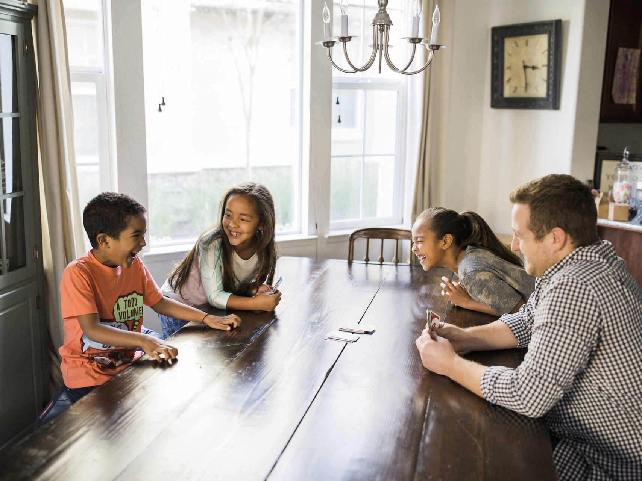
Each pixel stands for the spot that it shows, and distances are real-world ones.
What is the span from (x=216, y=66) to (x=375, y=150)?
1345 mm

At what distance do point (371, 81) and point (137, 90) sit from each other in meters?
1.72

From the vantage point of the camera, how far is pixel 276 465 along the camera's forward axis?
1.21 meters

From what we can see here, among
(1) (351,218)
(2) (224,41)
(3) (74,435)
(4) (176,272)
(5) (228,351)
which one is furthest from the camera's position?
(1) (351,218)

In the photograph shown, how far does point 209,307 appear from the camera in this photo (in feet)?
7.60

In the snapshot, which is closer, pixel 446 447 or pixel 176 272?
pixel 446 447

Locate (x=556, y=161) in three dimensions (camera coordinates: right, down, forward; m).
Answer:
(1.64, -0.55, 4.17)

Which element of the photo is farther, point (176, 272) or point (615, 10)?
point (615, 10)

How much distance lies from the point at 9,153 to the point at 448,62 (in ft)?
9.88

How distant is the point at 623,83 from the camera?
13.7 feet

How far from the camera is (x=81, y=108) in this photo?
3.21 meters

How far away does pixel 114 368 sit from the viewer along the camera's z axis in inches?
78.2

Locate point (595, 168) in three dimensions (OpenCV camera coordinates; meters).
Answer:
(1.92, -0.50, 4.19)

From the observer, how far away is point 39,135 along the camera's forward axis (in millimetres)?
2715

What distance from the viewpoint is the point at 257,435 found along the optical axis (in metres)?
1.31

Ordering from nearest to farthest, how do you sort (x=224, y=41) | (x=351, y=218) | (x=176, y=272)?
(x=176, y=272) → (x=224, y=41) → (x=351, y=218)

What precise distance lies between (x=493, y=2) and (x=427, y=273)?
100 inches

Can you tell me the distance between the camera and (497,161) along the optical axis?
4.62 meters

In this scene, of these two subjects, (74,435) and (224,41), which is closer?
(74,435)

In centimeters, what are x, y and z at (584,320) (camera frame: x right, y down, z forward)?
(60, 18, 136)

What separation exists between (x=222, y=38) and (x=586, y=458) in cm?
314

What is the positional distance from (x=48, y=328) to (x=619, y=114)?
12.8ft

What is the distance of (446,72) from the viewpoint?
4304mm
